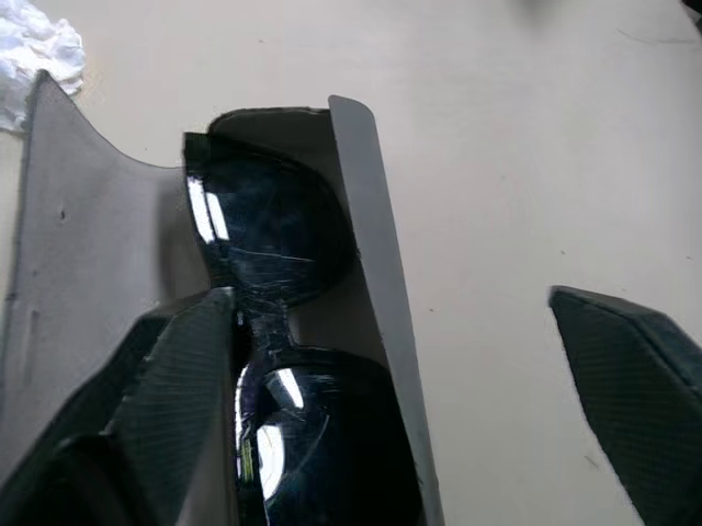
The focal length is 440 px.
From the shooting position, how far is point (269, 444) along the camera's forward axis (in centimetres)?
9.5

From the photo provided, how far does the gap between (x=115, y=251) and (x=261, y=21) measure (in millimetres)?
119

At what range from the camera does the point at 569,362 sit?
0.303ft

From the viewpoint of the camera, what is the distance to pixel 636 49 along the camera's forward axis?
0.193m

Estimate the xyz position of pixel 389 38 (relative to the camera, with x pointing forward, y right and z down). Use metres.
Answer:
(0.184, 0.016, -0.098)

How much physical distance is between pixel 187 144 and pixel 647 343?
12.1 centimetres

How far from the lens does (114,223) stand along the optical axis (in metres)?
0.138

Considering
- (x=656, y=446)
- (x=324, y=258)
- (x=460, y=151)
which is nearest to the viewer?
(x=656, y=446)

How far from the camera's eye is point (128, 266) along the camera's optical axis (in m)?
0.133

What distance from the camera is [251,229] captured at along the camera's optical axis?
12.0 cm

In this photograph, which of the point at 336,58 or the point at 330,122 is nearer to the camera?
the point at 330,122

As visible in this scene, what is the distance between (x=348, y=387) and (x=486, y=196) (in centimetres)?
9.1

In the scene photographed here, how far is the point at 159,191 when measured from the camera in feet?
0.480

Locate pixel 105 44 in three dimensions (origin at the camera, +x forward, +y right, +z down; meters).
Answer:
(0.175, -0.102, -0.092)

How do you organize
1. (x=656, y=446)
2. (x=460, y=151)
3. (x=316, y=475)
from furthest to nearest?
(x=460, y=151)
(x=316, y=475)
(x=656, y=446)

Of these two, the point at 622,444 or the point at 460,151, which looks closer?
the point at 622,444

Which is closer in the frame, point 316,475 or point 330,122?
point 316,475

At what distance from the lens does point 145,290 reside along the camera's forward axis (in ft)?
0.431

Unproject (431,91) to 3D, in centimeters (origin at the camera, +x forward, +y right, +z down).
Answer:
(17.4, 3.2, -7.1)

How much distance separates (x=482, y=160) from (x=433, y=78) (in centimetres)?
4.3

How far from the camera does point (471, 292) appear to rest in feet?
0.462

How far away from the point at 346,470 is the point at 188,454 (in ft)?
0.126
